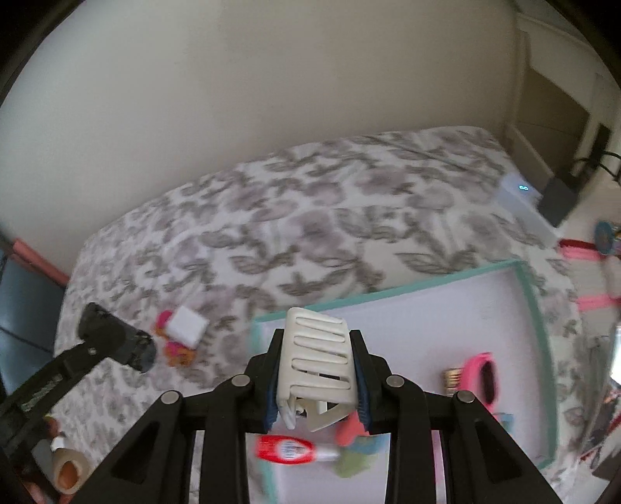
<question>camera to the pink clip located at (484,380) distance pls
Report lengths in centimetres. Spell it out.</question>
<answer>Sixteen centimetres</answer>
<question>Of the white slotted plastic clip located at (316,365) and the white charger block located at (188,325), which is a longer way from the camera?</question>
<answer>The white charger block</answer>
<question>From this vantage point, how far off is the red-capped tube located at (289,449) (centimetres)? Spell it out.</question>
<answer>Sixteen centimetres</answer>
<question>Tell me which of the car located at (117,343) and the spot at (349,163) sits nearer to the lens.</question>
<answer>The car located at (117,343)</answer>
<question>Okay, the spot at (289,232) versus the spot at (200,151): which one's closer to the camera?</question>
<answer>The spot at (289,232)</answer>
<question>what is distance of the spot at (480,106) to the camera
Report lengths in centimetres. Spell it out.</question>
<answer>Thirty centimetres</answer>
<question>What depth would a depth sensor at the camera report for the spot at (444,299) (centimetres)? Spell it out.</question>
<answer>Twenty-two centimetres</answer>
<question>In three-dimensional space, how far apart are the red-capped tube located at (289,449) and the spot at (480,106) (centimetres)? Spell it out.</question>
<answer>Sixty-one centimetres</answer>
